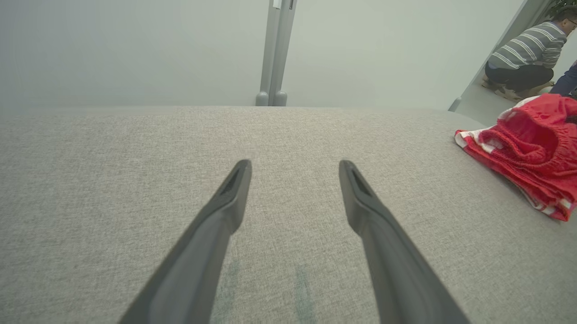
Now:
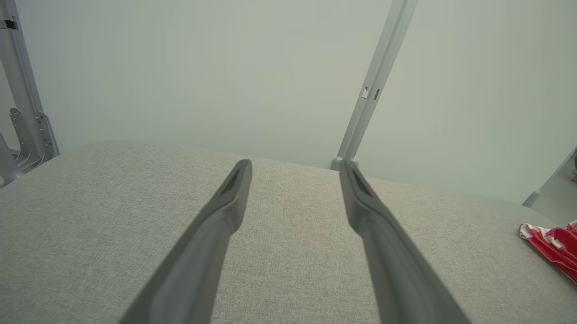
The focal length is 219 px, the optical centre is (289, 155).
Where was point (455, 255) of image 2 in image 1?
[393, 183]
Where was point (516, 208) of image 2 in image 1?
[446, 114]
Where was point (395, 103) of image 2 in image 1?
[316, 11]
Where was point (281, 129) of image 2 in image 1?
[176, 65]
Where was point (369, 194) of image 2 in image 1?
on the gripper
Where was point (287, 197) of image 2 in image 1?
[150, 155]
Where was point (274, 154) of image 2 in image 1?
[178, 100]
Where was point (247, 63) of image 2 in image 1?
out of view
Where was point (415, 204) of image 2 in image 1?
[343, 128]
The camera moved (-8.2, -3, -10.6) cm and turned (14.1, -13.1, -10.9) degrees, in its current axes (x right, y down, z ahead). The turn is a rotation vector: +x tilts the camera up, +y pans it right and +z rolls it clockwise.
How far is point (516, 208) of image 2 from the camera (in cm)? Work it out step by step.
Match in image 1: (446, 114)
Lens distortion: too large to triangulate
Depth ≈ 49.2 cm
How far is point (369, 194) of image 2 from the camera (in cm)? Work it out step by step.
Match in image 1: it moves with the camera, so can't triangulate
Depth ≈ 8.8 cm
